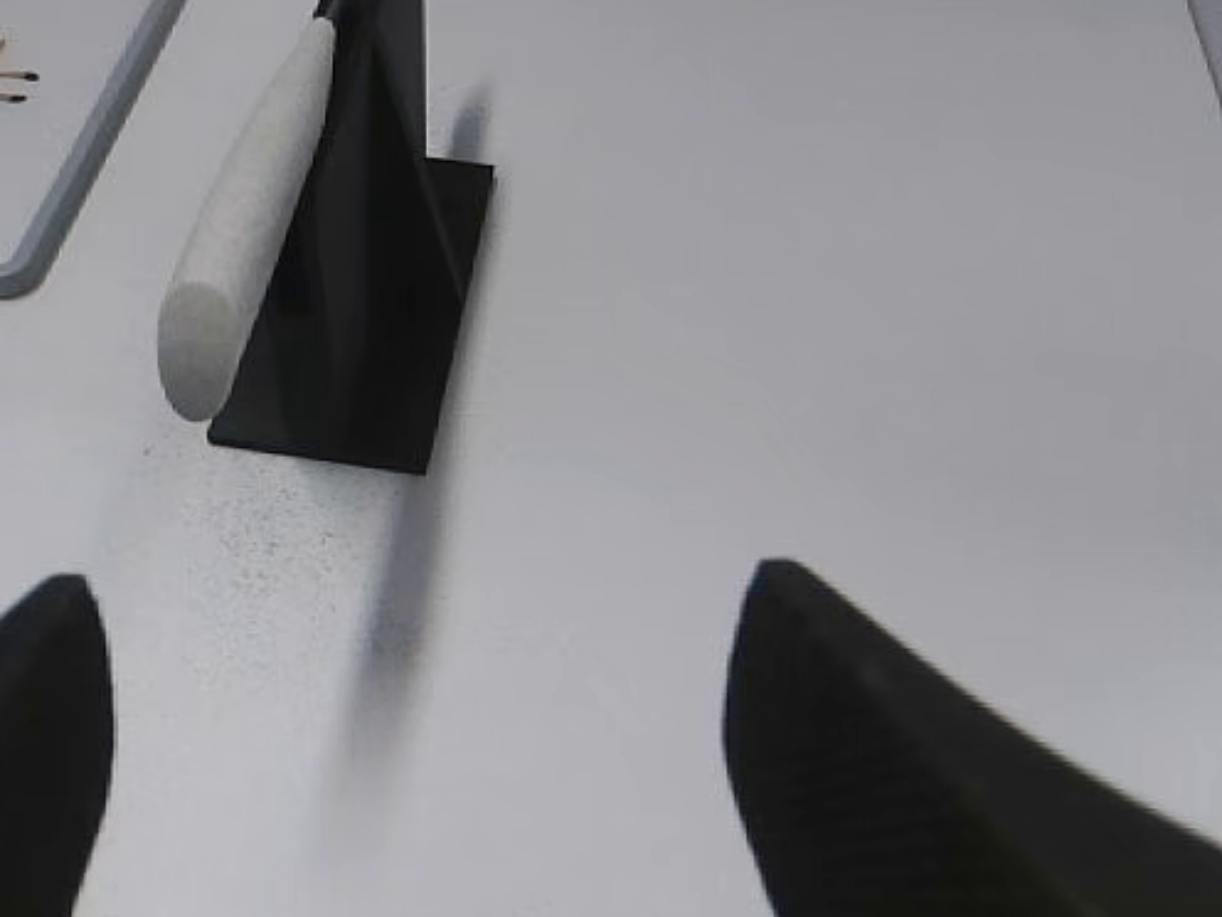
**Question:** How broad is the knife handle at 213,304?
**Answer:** The knife handle at 213,304: about 0.021 meters.

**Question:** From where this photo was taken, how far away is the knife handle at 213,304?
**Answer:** About 0.270 meters.

